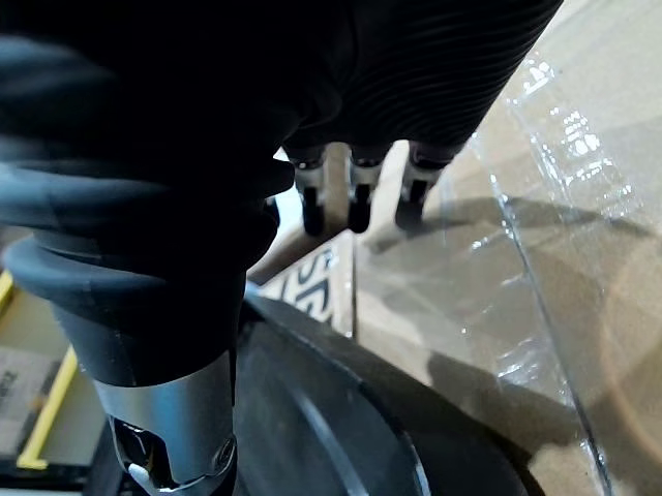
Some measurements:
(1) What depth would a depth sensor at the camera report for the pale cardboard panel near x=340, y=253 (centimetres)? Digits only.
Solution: 26.3
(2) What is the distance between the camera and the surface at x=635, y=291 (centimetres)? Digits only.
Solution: 11.0
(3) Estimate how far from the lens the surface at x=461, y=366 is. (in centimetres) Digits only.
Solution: 15.2
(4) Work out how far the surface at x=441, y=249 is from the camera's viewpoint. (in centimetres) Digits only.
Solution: 18.6
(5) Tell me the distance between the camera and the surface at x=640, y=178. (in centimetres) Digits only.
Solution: 12.7
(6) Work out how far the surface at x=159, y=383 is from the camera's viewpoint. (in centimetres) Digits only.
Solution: 6.7
